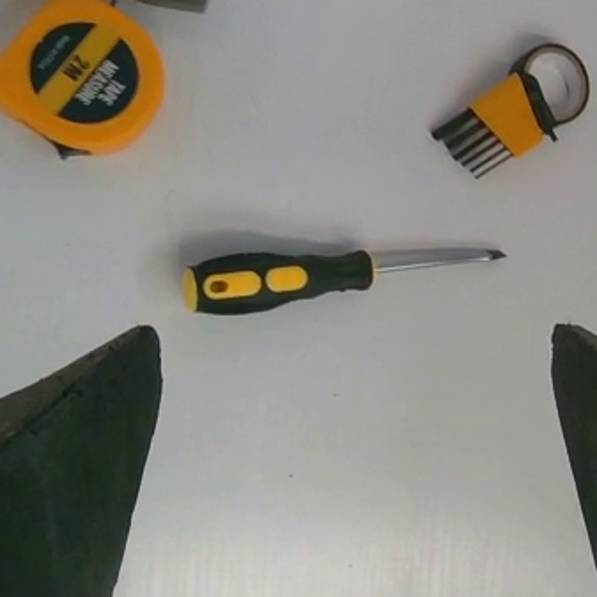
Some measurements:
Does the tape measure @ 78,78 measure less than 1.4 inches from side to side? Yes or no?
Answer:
No
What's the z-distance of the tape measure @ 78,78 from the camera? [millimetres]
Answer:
~268 millimetres
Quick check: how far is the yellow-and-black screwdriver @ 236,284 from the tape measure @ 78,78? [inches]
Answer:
~4.0 inches
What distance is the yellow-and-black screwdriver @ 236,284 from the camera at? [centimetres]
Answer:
~27.9 centimetres
